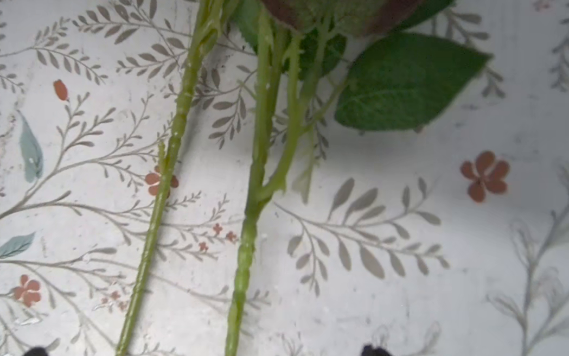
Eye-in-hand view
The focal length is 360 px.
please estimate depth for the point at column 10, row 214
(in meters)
0.161

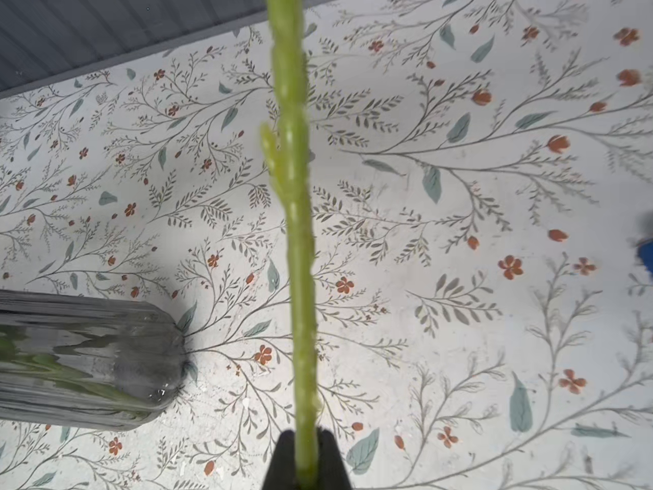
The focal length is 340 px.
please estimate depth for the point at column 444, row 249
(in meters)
0.284

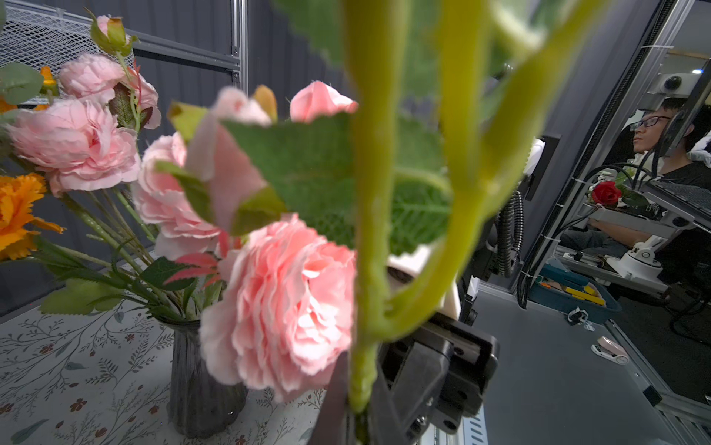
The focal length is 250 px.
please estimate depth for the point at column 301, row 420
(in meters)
0.391

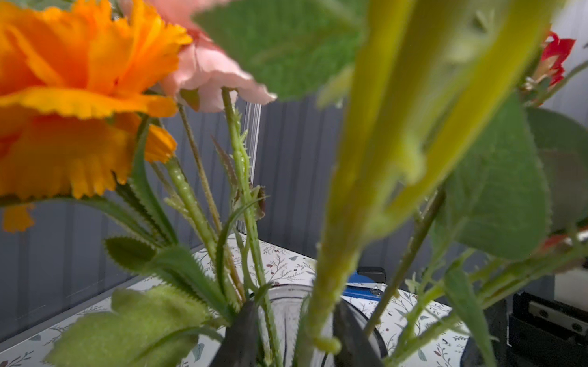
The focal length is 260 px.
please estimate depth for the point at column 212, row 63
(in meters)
0.097

